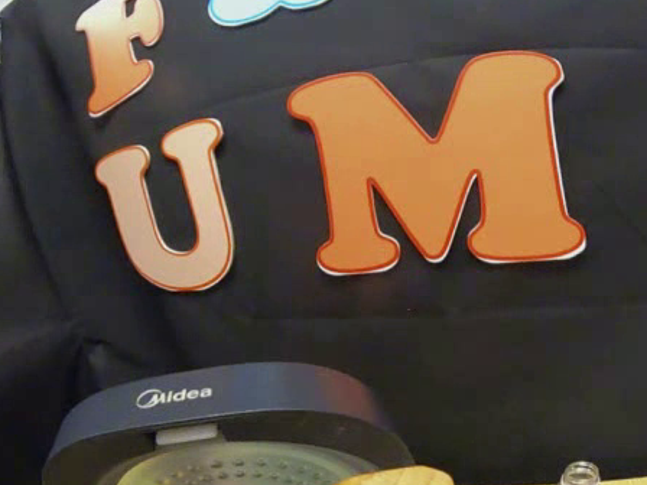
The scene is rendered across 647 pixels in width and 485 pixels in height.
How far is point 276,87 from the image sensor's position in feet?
2.245

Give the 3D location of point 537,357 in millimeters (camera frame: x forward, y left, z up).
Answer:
(584, -307, -176)

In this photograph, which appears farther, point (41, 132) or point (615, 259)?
point (41, 132)

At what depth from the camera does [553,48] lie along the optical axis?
1.710 ft

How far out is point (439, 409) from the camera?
65.1cm

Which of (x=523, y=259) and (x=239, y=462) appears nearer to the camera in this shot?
(x=239, y=462)

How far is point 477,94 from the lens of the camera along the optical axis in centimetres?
56.9

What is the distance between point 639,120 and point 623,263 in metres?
0.227

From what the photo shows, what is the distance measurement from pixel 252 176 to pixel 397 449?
1.961 ft

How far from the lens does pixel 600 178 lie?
527 mm

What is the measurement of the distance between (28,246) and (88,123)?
0.337m

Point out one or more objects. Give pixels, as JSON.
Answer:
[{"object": "rice cooker", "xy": [223, 481]}]

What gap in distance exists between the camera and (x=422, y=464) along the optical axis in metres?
0.674

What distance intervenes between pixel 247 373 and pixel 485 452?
0.608 metres

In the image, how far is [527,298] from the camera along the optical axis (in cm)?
58.3

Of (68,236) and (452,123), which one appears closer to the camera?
(452,123)

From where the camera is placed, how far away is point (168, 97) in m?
0.772

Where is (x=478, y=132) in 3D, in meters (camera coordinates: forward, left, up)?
(0.577, -0.204, 0.174)
